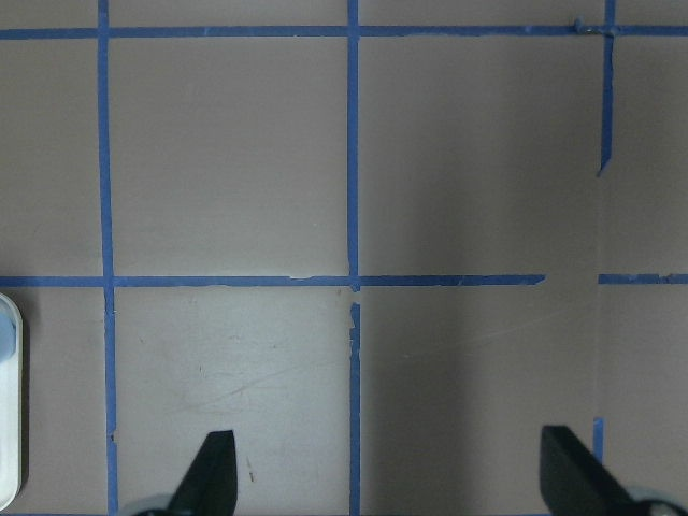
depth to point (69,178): 48.4 centimeters
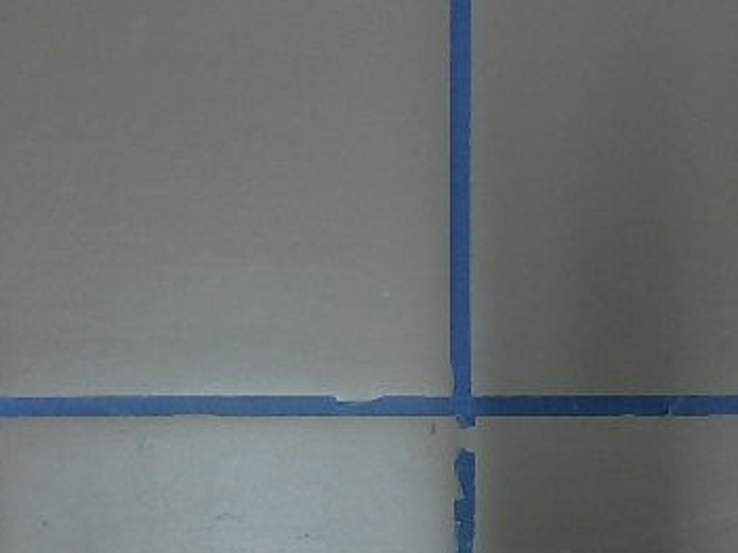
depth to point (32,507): 49.4 centimeters
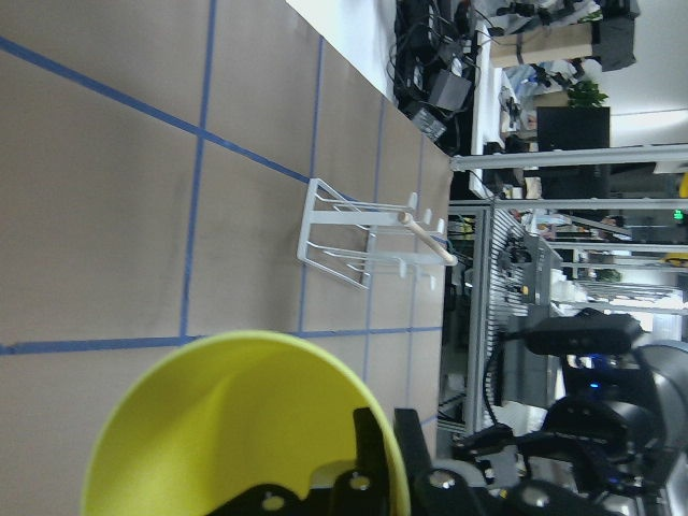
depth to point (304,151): 76.9 centimeters
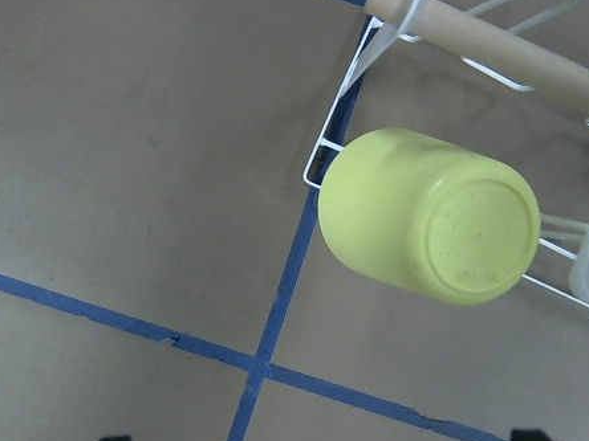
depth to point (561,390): 40.0 centimeters
